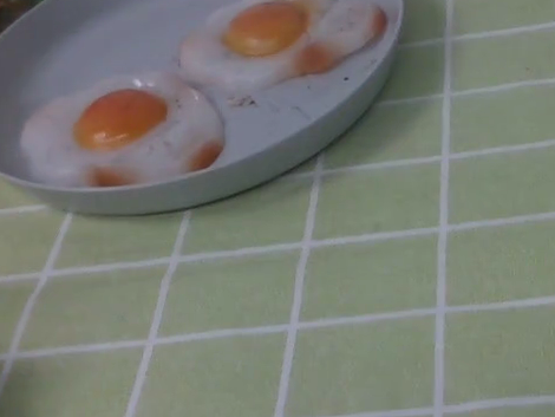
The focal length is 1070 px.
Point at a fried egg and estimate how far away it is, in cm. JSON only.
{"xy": [128, 131], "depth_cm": 41.9}
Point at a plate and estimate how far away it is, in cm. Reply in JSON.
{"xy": [106, 28], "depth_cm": 49.7}
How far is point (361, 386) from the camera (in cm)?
31.9
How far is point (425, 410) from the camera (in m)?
0.309
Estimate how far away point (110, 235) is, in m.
0.395
